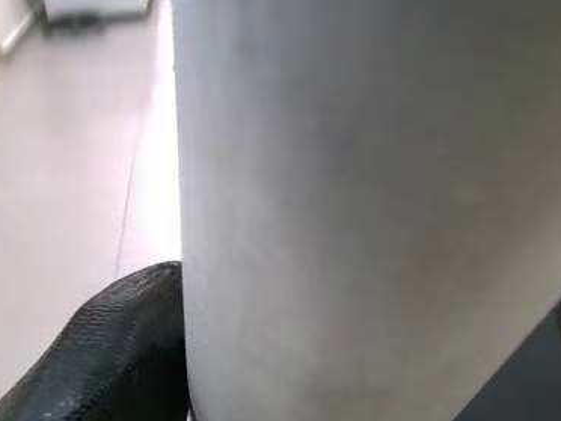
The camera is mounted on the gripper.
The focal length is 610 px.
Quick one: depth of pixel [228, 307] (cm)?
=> About 5.6 cm
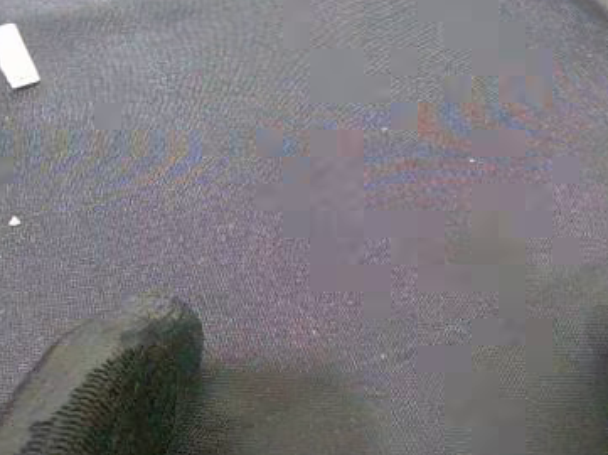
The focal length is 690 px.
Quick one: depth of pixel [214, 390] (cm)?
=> About 10.7 cm
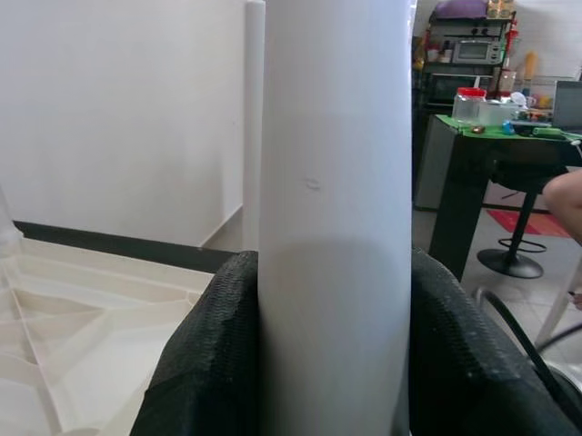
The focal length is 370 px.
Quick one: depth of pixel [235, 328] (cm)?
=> About 6.2 cm
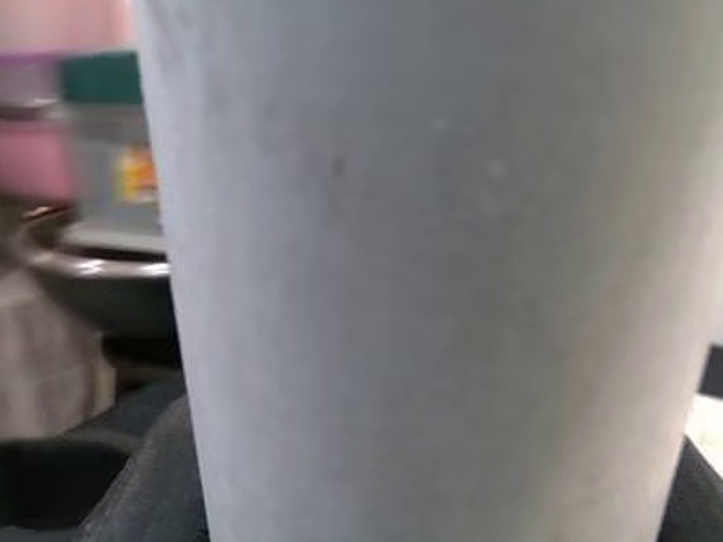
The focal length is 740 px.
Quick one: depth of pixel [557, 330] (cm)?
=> About 5.2 cm
